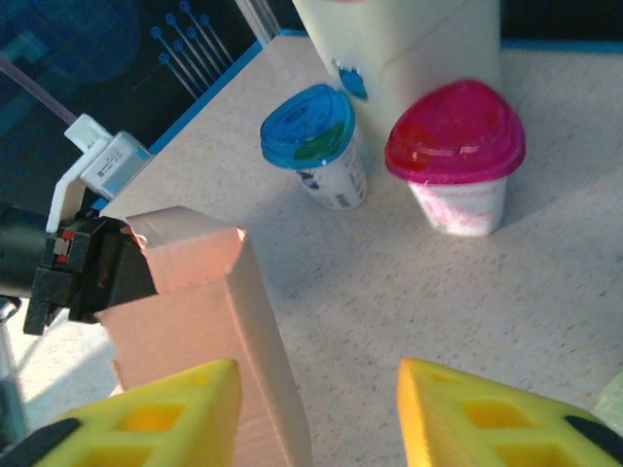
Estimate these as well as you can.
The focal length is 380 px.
Which should a helper touch first if told to work through the objects from left to right in this photo, the magenta lid seen at 459,135 or the blue-lidded cup seen at 308,135? Return JSON.
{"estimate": "the blue-lidded cup"}
If the magenta lid seen at 459,135 were knocked straight sideways toward the farther of the photo's left and right edges, which edge would it head for, right or left? Return JSON.
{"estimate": "left"}
